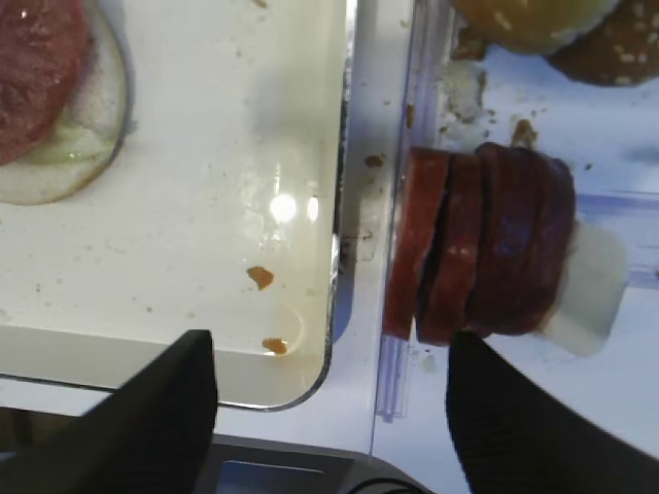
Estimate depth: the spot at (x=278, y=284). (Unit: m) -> 0.213m.
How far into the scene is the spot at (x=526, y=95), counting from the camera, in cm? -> 18.2cm.
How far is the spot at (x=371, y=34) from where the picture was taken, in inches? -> 7.1in.
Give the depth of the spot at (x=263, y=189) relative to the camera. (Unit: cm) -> 20.1cm.
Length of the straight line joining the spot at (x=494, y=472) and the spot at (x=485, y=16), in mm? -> 98mm.
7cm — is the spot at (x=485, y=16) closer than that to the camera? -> No.
